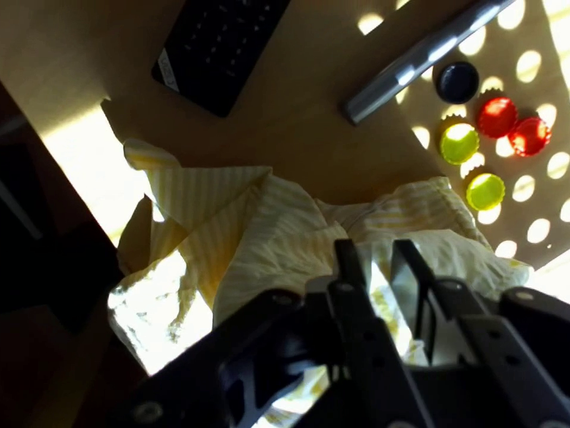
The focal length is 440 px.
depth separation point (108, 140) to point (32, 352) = 839 mm.
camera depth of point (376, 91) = 307 mm.
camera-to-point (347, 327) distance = 101 mm.
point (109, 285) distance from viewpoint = 1038 mm.
